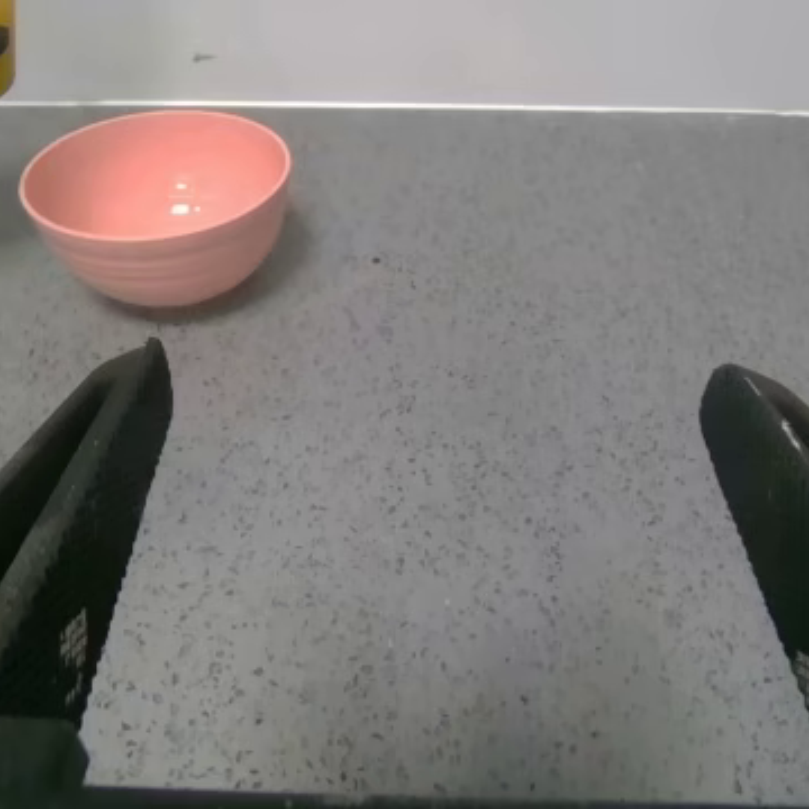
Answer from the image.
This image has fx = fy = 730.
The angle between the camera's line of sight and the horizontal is 45 deg.
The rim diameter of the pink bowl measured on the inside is 13 centimetres.
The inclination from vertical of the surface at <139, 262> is 13 deg.
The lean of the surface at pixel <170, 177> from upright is 31 deg.
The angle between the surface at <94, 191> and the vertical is 25 deg.
